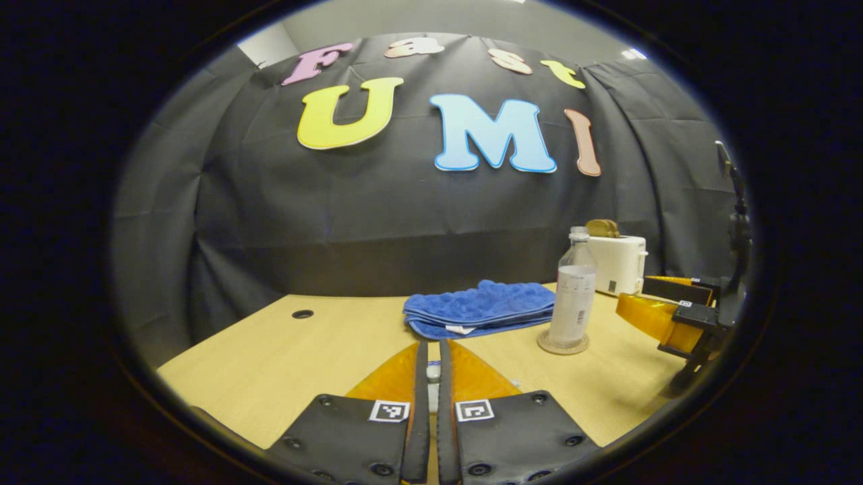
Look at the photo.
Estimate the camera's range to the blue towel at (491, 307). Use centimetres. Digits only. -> 41
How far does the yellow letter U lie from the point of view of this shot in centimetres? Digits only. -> 49
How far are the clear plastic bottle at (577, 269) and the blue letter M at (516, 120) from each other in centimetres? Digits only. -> 59
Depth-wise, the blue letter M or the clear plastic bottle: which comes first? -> clear plastic bottle
